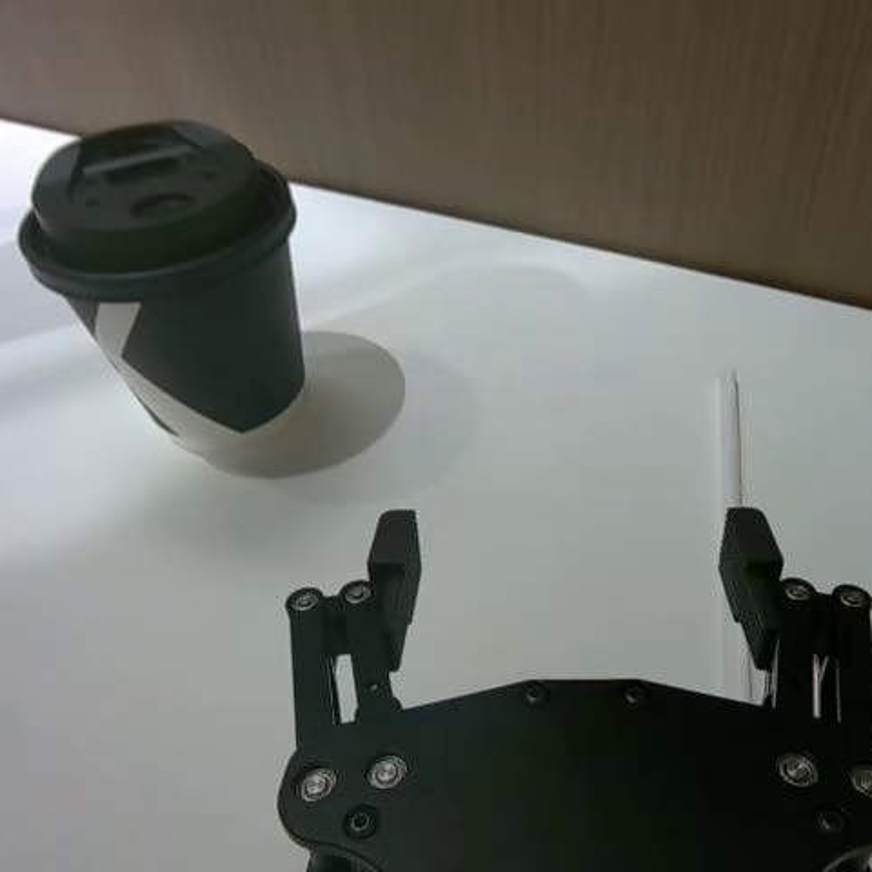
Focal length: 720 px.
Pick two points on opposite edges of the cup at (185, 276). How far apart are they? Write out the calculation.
Actual size ~ 8.6 cm
Opposite edges: (100, 347), (287, 191)
Size in pixels = sqrt((287 - 100)**2 + (347 - 191)**2) = 244 px
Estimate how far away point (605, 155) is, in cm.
36.7
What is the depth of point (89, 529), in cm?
27.2
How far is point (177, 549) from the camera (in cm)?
26.7
